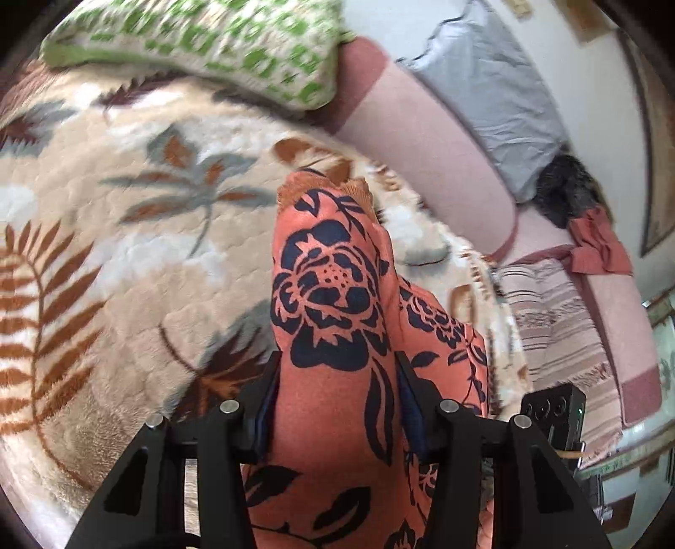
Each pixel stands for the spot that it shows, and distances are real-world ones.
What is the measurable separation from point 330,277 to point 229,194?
0.547ft

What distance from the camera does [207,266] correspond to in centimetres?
17.3

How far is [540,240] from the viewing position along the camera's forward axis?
743 millimetres

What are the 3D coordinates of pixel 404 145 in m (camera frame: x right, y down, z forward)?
(0.144, -0.306, 0.474)

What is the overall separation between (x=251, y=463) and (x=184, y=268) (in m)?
0.142

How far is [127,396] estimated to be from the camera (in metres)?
0.098

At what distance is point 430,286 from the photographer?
15.54 inches

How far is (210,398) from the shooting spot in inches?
5.34

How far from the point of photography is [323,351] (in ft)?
0.290

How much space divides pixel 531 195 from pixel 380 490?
3.501ft

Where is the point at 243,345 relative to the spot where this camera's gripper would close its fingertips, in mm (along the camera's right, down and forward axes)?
(-64, 4, 38)

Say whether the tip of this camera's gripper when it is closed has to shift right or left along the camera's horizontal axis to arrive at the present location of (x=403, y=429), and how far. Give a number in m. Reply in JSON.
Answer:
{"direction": "right", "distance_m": 0.026}

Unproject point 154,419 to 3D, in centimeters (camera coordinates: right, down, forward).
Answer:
(-6.2, 4.4, 6.4)

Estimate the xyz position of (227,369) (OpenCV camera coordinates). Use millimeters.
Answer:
(-71, 52, 152)

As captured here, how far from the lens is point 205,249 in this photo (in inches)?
6.96

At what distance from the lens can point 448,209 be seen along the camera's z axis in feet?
1.975

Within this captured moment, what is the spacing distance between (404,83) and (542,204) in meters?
0.741

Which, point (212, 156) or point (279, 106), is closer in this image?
point (212, 156)

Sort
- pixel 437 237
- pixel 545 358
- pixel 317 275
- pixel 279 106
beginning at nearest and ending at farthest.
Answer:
pixel 317 275
pixel 279 106
pixel 437 237
pixel 545 358

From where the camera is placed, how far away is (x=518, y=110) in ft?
1.544

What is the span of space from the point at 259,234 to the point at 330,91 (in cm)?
29.1

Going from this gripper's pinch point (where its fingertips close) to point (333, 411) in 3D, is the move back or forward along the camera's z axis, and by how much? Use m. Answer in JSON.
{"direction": "back", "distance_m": 0.055}

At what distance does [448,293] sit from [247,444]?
1.412 ft

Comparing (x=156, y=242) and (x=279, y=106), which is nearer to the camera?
(x=156, y=242)

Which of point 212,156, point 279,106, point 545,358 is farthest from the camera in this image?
point 545,358

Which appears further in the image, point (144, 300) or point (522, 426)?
point (144, 300)

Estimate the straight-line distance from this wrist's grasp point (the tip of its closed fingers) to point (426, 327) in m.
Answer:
0.063
